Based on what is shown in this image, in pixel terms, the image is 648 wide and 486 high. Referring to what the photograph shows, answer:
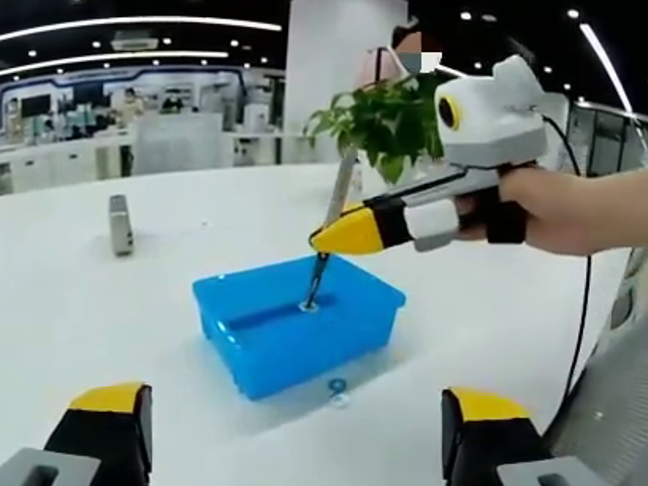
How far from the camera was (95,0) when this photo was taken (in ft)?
8.43

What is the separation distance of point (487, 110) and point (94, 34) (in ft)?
18.29

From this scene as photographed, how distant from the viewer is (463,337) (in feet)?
1.10

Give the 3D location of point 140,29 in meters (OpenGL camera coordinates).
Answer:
(-2.674, 3.158, -3.635)

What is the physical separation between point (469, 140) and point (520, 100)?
48mm

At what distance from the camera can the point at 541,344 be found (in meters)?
0.32

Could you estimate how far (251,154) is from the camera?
151.45 inches

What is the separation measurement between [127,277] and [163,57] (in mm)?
5021

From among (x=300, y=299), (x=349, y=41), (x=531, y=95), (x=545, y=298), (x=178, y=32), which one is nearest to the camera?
(x=531, y=95)

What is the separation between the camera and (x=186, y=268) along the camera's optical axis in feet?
1.43

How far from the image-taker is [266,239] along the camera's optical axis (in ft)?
1.81

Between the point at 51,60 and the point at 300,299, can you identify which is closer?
the point at 300,299

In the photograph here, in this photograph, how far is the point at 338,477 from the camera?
0.18m

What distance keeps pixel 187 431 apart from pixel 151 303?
0.616 feet

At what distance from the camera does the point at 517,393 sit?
253mm

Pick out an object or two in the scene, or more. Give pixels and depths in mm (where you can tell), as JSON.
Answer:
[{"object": "blue container", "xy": [282, 363], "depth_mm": 238}, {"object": "tweezers", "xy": [317, 279]}]

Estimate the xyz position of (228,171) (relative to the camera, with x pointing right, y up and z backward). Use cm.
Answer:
(-31.4, 23.5, -105.8)

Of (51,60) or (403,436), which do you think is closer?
(403,436)
